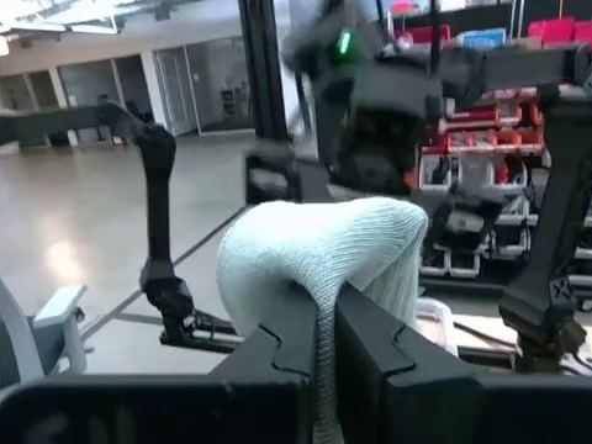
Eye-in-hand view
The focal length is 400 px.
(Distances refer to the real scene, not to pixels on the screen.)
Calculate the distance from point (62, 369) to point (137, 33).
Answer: About 5.28 metres
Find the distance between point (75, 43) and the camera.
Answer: About 5.25 metres
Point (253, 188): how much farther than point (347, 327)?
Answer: About 0.24 metres
